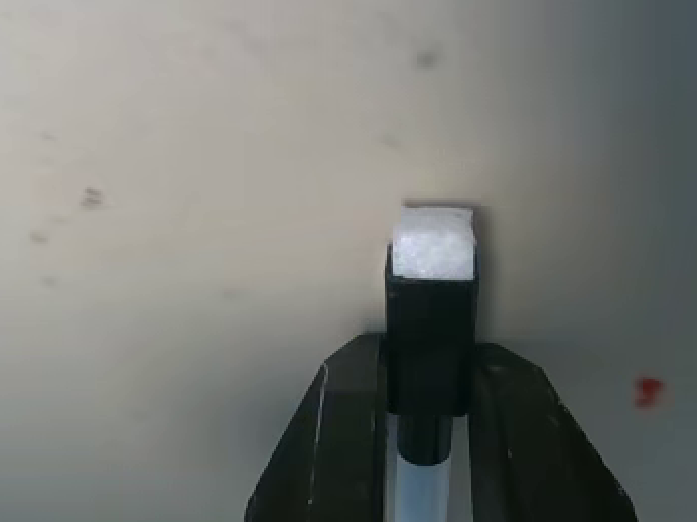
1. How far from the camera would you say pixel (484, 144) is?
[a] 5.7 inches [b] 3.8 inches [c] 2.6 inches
[b] 3.8 inches
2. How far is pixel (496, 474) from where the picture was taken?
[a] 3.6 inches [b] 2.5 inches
[a] 3.6 inches
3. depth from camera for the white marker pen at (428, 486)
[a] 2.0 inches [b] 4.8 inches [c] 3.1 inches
[b] 4.8 inches
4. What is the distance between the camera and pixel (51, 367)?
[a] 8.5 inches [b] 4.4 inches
[b] 4.4 inches
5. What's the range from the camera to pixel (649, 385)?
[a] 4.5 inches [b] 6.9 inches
[a] 4.5 inches
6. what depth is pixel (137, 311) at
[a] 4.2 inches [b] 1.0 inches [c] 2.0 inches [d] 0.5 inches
[a] 4.2 inches
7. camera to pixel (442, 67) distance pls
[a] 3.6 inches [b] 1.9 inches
[a] 3.6 inches
